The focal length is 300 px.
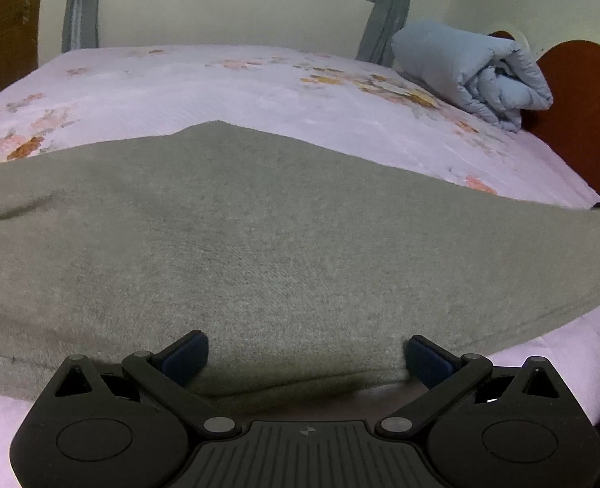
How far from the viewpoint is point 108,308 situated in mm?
131

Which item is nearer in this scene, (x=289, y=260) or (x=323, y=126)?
(x=289, y=260)

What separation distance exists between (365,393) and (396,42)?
4.612 feet

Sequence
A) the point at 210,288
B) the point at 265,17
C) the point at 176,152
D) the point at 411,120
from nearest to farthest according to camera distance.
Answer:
1. the point at 210,288
2. the point at 176,152
3. the point at 411,120
4. the point at 265,17

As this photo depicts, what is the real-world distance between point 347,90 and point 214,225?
0.51m

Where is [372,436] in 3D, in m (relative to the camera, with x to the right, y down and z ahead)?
(0.016, 0.042, 0.056)

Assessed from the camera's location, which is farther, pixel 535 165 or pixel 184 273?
pixel 535 165

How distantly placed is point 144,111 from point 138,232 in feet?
0.87

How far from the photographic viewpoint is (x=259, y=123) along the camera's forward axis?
1.124ft

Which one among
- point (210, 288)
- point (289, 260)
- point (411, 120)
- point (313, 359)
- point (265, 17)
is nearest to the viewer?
point (313, 359)

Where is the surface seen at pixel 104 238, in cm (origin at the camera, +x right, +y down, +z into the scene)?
(-12.3, -0.6, 16.3)

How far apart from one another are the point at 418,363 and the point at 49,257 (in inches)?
8.50

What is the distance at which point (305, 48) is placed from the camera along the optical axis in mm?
1480

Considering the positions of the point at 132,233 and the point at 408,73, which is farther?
the point at 408,73

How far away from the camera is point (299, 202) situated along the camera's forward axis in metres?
0.22

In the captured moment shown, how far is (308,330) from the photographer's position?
144mm

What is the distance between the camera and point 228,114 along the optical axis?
354 mm

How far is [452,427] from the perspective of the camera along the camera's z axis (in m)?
0.05

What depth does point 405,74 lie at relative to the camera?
109.9 centimetres

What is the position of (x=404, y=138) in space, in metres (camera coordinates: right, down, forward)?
(0.153, -0.158, 0.412)

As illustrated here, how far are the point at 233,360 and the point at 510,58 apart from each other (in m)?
1.14

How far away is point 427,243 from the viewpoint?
0.678 ft

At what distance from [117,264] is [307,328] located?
113 mm
